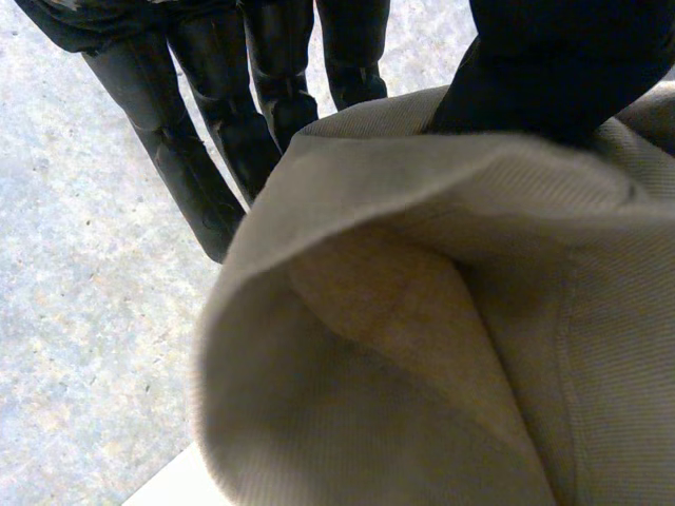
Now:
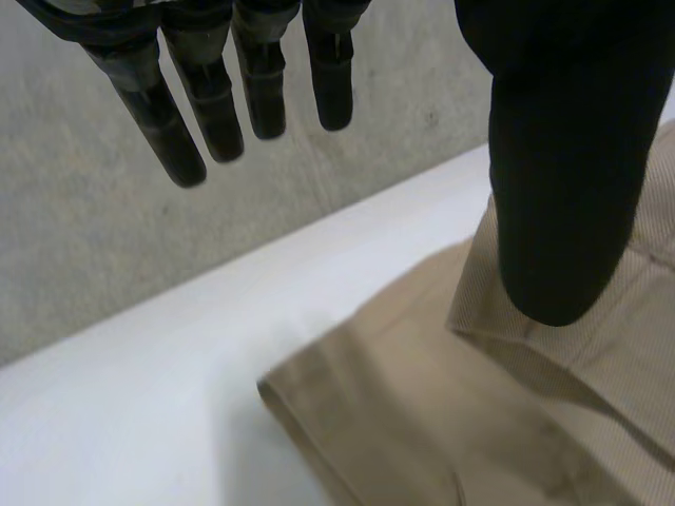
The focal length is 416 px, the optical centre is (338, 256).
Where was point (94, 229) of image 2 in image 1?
[80, 428]
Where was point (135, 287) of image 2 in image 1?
[132, 473]
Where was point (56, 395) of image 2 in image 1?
out of view
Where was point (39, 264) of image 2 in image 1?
[28, 482]
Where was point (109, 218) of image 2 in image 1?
[93, 413]
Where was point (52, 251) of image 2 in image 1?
[40, 464]
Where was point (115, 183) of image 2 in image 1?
[93, 378]
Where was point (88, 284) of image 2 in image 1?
[83, 485]
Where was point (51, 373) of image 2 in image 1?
out of view
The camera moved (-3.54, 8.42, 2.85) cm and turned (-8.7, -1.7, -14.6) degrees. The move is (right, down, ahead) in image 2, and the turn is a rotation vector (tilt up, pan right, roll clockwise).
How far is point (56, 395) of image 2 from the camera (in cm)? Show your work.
Match in image 1: out of view, so can't triangulate
Depth by eye ≈ 41.0 cm
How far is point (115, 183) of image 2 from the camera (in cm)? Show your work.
Match in image 1: (93, 378)
Lens distortion: small
With the camera's turn undone = (93, 378) rotated by (8.7, 1.7, 14.6) degrees = (100, 250)
Parallax in y = 250 - 183 = 67 px
Pixels from centre = 250 - 256 = -6 px
Depth = (focal length * move down - pixels from centre * move ahead) / parallax = (416 * 8.42 - (-6) * 2.85) / 67 = (3502.72 - (-17.1)) / 67 = 3519.82 / 67 = 52.5 cm
